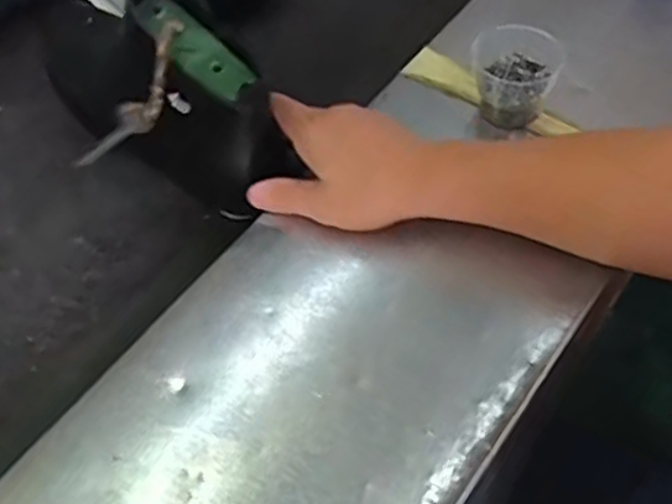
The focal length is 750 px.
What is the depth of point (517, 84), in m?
0.535
